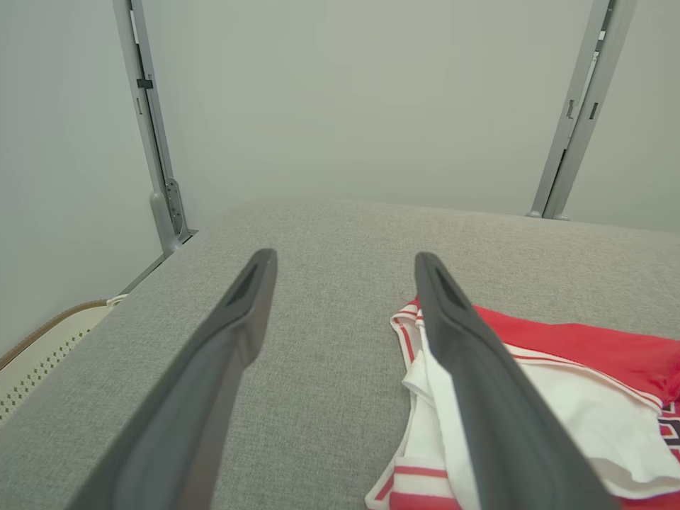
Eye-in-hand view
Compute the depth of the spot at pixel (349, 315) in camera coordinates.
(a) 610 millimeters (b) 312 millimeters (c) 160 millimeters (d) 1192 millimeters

(b)

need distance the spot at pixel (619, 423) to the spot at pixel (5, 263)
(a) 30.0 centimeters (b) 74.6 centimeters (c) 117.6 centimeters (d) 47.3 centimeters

(b)

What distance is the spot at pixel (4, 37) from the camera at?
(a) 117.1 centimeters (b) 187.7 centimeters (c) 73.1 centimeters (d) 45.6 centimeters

(d)

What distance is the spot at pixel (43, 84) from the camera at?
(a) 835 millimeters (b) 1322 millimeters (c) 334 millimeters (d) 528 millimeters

(d)

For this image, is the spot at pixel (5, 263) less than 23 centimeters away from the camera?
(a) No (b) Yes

(a)

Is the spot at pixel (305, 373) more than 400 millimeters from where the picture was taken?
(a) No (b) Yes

(a)

